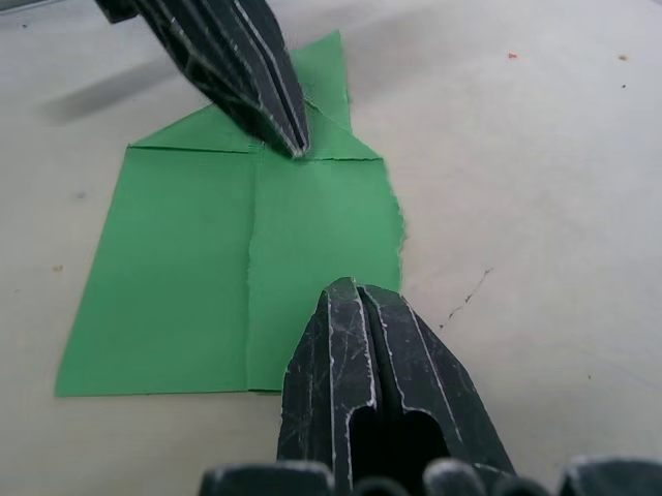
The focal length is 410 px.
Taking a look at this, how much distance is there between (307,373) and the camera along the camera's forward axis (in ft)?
0.213

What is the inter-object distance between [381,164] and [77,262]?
0.093 meters

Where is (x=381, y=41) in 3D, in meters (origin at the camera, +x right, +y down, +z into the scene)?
(0.020, -0.081, 0.160)

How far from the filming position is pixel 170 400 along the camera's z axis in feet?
0.297

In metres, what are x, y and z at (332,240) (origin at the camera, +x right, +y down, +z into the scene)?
(0.000, -0.001, 0.115)

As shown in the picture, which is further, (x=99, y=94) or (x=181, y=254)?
(x=99, y=94)

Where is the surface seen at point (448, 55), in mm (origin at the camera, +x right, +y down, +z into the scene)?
(46, -74, 158)

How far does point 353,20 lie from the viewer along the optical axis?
167mm

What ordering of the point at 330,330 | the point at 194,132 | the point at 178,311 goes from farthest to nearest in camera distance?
the point at 194,132, the point at 178,311, the point at 330,330

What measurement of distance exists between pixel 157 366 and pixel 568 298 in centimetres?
10.5

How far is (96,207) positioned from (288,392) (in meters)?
0.087

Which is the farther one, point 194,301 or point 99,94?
point 99,94

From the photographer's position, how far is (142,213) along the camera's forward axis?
0.387 feet

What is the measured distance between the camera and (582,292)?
0.352ft

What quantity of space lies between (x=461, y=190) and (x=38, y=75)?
153 mm

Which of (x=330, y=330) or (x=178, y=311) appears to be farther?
(x=178, y=311)

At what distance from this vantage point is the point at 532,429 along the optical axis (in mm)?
89

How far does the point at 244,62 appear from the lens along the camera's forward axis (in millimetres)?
116

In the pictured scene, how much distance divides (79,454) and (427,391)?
0.075 m

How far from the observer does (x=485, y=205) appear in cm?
12.1

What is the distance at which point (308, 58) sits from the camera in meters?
0.153

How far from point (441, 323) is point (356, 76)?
3.76 inches

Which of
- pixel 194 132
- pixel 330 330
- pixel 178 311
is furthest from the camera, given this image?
pixel 194 132
